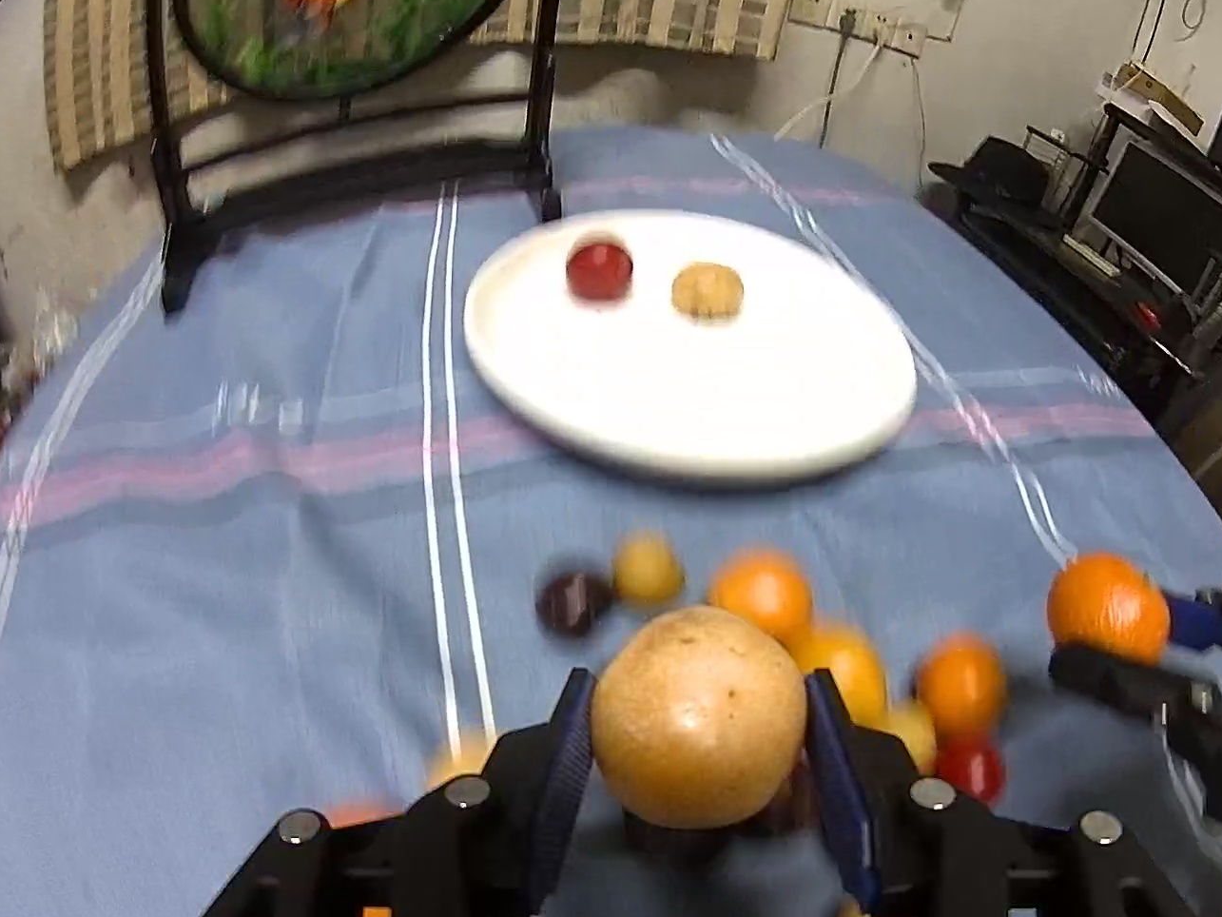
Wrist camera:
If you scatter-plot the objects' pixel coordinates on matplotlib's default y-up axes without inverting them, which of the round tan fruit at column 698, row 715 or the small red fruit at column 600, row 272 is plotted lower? the small red fruit
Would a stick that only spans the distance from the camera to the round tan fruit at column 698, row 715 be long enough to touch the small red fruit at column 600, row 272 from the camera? no
